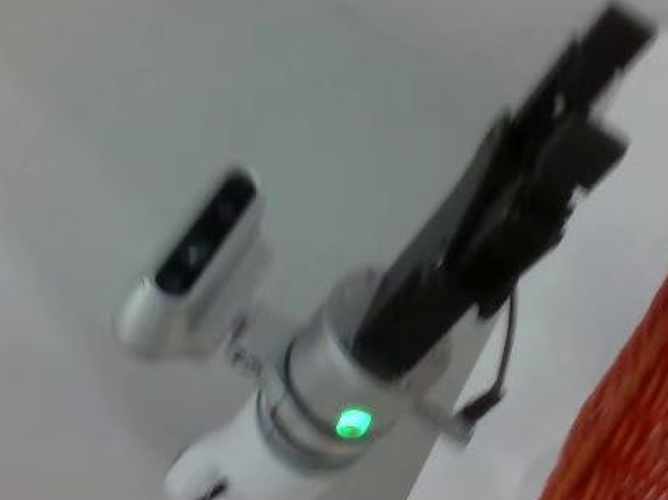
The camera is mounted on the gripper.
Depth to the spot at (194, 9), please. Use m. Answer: Somewhere near 0.941 m.
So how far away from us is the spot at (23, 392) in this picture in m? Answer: It's about 0.920 m away.
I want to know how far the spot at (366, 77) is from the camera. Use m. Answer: 1.002 m from the camera.
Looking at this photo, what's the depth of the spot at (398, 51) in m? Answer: Roughly 1.001 m.
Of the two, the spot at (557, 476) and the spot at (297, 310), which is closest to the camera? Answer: Closer: the spot at (557, 476)
